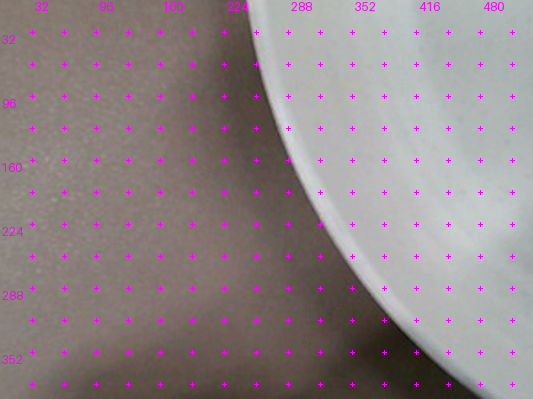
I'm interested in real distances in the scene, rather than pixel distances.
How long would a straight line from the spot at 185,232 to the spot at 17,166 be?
1.5 in

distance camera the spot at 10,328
6.0 in

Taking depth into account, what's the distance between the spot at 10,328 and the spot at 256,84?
2.9 in

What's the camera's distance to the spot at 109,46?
5.7 in

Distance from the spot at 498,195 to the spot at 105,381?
3.6 in

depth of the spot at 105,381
6.0 in

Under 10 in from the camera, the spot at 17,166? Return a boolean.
true

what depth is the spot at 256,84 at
5.7 in

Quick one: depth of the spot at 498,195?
5.3 in

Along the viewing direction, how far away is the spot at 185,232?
5.8 in

